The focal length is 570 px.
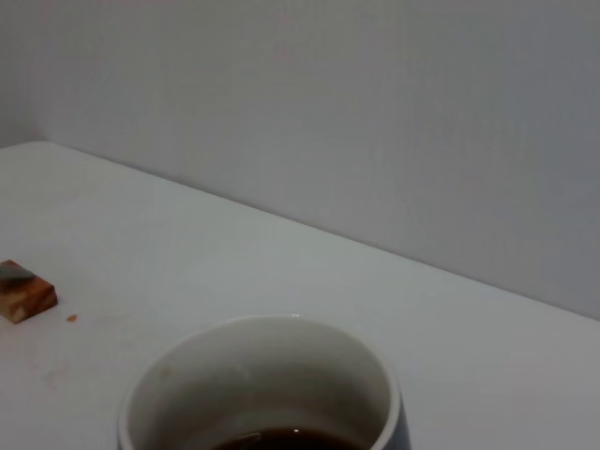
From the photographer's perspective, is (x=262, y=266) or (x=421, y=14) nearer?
(x=421, y=14)

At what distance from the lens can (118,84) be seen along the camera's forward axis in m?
0.56

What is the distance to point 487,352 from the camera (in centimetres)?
31.9

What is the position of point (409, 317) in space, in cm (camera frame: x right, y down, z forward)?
(6.3, 5.6, 35.1)

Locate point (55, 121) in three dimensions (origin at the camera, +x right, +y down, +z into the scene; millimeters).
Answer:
(-294, -123, 673)

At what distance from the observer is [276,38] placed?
1.343 ft

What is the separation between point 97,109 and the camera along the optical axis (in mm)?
607

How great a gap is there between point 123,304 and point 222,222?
0.426 feet

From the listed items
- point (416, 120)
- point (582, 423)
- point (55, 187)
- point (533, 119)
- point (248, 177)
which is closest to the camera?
point (582, 423)

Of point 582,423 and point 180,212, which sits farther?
point 180,212

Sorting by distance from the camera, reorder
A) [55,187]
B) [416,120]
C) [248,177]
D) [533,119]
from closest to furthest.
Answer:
[533,119], [416,120], [248,177], [55,187]

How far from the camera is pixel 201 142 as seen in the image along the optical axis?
1.688 feet

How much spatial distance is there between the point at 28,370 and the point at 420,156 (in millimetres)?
267

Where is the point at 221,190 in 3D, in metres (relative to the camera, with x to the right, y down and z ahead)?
(-0.079, -0.033, 0.526)

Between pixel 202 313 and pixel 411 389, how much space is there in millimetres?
141

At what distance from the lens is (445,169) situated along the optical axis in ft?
1.19

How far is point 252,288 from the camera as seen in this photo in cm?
38.7

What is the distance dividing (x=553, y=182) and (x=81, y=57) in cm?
47.7

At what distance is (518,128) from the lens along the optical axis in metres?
0.32

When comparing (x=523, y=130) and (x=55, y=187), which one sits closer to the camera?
(x=523, y=130)

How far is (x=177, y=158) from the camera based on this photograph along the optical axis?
1.796 ft

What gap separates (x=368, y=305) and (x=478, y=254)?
0.08 m

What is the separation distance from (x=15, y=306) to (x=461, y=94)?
30.0 centimetres
